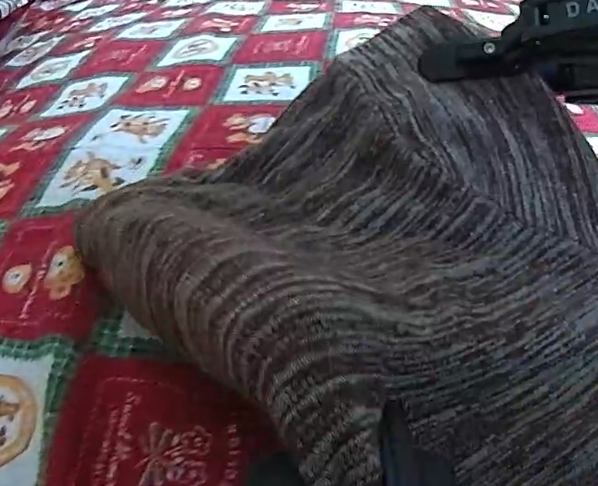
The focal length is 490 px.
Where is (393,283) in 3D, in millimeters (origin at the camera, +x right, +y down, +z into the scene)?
(32, 13, 161)

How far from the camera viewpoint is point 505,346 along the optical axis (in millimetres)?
146

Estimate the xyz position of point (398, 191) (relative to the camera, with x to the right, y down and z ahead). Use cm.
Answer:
(3.8, -2.1, 18.6)

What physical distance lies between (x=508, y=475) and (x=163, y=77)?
45.1cm

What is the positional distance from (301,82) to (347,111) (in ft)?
0.82

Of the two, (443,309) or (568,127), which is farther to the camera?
(568,127)

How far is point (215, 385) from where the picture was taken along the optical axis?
193 millimetres

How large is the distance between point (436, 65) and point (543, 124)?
56 mm

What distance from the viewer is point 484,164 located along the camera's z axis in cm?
18.7

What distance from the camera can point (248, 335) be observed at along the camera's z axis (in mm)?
120

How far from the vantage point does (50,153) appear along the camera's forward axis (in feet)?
1.12

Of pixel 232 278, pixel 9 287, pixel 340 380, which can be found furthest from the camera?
pixel 9 287

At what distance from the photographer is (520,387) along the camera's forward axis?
0.453ft

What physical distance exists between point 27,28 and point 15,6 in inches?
8.28

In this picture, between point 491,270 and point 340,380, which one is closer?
point 340,380

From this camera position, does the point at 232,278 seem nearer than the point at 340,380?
No

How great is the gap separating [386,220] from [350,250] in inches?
0.81

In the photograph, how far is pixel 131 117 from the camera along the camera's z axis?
0.39 m

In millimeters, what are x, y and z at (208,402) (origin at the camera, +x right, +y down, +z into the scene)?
(-38, 64, 187)

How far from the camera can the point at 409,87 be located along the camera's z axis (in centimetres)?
20.9

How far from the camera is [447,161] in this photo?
0.18 metres

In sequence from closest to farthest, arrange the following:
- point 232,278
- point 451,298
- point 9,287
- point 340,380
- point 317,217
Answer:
point 340,380
point 232,278
point 451,298
point 317,217
point 9,287

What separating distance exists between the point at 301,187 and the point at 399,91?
63 mm
